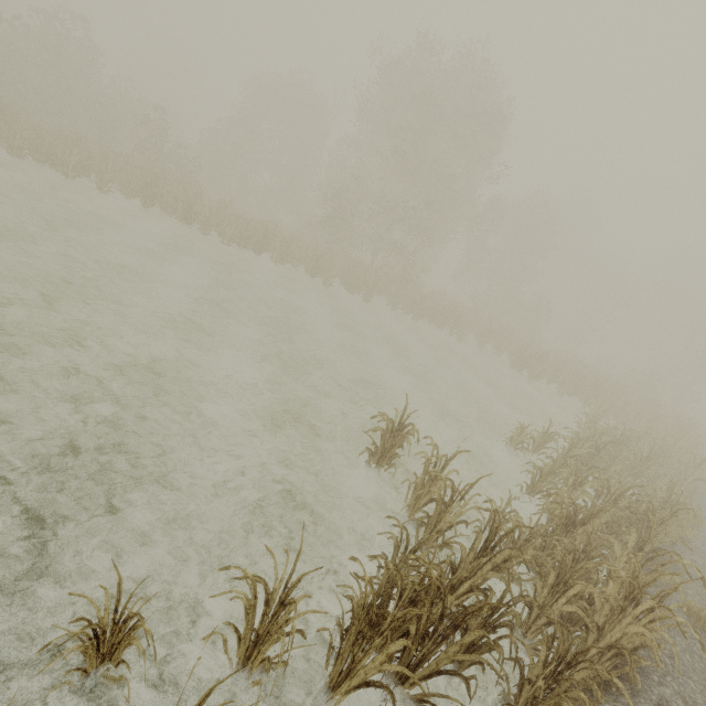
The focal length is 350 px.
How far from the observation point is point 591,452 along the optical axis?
974 cm

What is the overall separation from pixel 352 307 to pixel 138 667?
16.1m

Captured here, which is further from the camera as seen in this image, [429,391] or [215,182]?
[215,182]

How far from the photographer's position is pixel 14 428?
450 centimetres

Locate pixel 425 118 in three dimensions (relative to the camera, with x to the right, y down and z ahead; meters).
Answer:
(3.85, -12.49, 18.81)

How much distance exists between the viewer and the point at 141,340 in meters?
7.52

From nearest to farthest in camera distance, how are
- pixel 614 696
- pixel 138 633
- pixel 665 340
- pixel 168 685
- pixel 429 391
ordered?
pixel 168 685
pixel 138 633
pixel 614 696
pixel 429 391
pixel 665 340

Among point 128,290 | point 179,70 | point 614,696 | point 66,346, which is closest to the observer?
point 614,696

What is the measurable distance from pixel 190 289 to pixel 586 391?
68.8 ft

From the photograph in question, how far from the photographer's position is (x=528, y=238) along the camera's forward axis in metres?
29.7

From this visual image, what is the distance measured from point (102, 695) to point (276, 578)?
59.3 inches

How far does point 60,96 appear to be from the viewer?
23.0 meters

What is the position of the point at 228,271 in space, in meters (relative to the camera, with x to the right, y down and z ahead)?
(-5.19, -3.39, 14.77)

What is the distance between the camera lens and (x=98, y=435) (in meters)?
4.94

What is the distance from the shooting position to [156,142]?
21781 millimetres

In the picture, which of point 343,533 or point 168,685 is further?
point 343,533

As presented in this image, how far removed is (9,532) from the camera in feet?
11.4

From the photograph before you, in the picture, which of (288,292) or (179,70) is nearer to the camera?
(288,292)

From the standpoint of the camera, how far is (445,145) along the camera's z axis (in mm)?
19641

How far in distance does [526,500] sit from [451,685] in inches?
176
